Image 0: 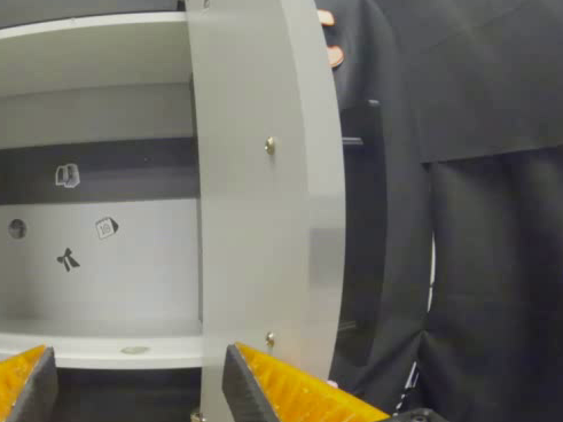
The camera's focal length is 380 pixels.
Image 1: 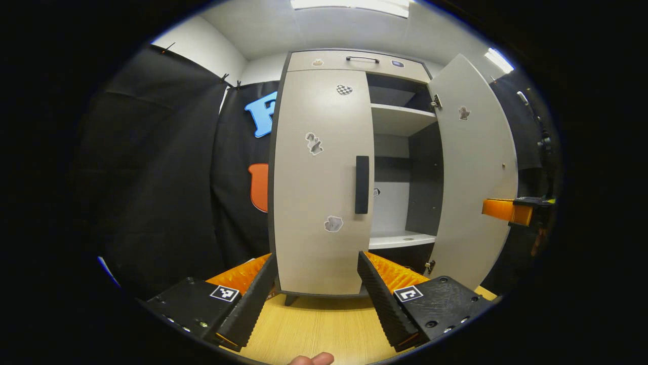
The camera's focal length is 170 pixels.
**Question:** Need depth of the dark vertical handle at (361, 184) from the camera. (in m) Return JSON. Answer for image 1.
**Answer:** {"estimate_m": 0.335}

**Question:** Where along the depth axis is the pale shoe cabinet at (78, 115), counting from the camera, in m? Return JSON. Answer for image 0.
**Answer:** {"estimate_m": 0.536}

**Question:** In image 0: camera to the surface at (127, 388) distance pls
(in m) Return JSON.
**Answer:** {"estimate_m": 0.524}

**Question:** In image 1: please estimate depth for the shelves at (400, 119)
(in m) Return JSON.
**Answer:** {"estimate_m": 0.437}

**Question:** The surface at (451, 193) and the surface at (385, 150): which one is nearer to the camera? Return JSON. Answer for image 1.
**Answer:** {"estimate": "surface at (451, 193)"}

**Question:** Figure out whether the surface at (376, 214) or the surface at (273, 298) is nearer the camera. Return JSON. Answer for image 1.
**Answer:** {"estimate": "surface at (273, 298)"}

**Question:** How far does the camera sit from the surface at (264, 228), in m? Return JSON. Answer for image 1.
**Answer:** {"estimate_m": 0.784}

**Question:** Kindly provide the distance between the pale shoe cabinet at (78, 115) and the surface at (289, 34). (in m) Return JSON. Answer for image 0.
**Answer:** {"estimate_m": 0.553}

